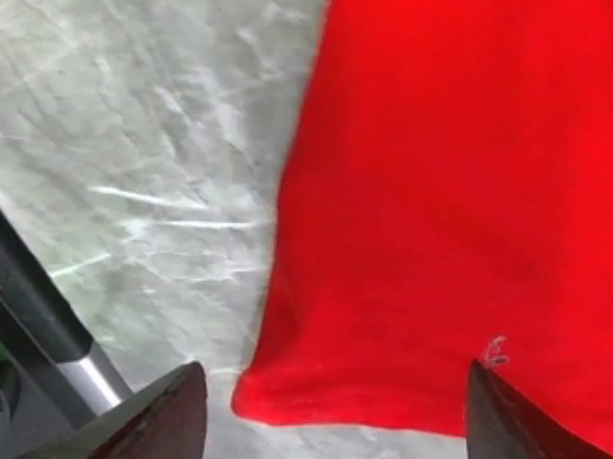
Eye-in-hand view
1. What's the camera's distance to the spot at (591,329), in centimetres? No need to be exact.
17 centimetres
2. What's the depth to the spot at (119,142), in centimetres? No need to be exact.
15 centimetres
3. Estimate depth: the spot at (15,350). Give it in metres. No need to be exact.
0.19 metres
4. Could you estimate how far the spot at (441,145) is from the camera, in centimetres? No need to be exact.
14 centimetres
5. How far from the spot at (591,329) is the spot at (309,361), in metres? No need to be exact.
0.07 metres
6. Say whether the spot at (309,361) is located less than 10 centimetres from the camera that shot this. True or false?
false
